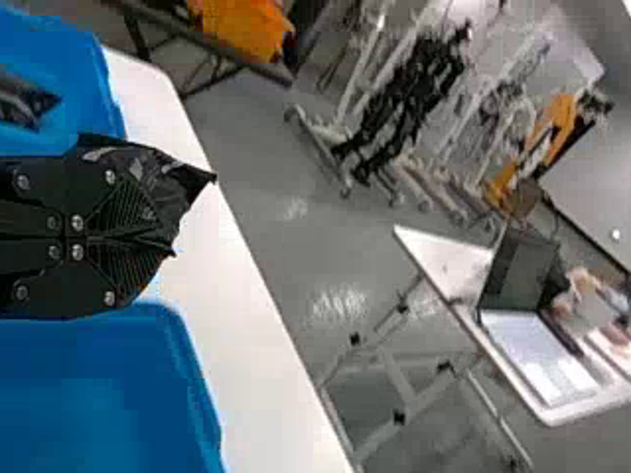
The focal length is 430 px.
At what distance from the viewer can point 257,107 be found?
3.535m

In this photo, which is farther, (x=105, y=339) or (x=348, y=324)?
(x=348, y=324)

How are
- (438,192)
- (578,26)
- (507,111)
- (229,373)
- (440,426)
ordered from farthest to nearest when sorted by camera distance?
(578,26) > (438,192) > (507,111) > (440,426) > (229,373)

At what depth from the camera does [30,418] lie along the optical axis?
0.297 meters

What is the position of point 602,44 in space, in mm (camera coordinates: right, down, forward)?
(4412, -2970, 6740)

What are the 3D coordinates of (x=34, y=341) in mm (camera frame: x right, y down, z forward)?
(-198, 74, 291)

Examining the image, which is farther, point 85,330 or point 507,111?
point 507,111

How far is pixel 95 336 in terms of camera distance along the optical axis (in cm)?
31.7

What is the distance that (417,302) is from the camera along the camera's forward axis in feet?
8.416

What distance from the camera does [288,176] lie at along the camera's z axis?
2846 mm

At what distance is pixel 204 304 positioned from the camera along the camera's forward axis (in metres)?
0.488

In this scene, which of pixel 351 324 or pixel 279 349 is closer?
pixel 279 349

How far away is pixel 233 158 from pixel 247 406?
7.518ft

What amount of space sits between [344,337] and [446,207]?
2865 millimetres

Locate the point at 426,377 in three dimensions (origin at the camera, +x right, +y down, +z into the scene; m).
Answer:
(0.518, 0.661, 2.028)

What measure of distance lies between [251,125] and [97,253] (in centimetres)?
313.8

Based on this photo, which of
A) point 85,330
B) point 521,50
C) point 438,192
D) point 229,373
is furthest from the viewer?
point 521,50

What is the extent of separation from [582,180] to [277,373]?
367.02 inches

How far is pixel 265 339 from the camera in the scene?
0.503m

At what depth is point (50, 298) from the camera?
151mm

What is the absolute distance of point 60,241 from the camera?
15.2cm

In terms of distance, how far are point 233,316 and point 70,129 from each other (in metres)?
0.351

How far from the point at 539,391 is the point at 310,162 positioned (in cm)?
255.6
